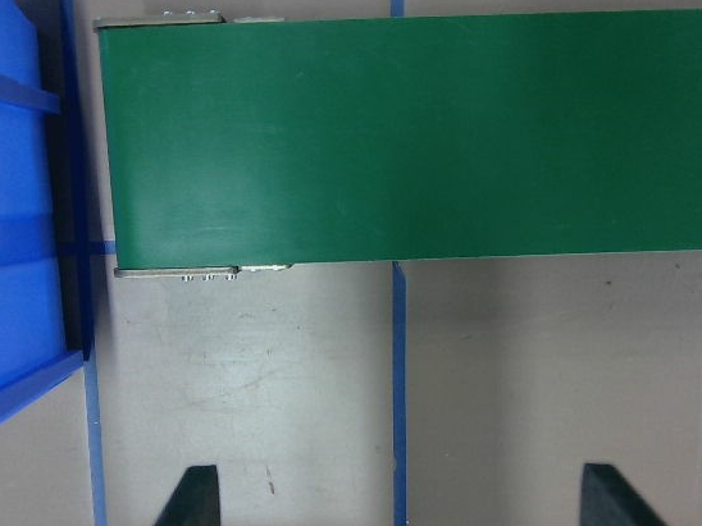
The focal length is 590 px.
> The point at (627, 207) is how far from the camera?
377 mm.
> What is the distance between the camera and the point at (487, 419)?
464 mm.
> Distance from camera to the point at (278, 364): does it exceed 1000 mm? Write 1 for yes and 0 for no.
0
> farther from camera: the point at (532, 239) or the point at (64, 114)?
The point at (64, 114).
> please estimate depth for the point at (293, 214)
379 mm.
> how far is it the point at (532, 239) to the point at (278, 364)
212 mm.
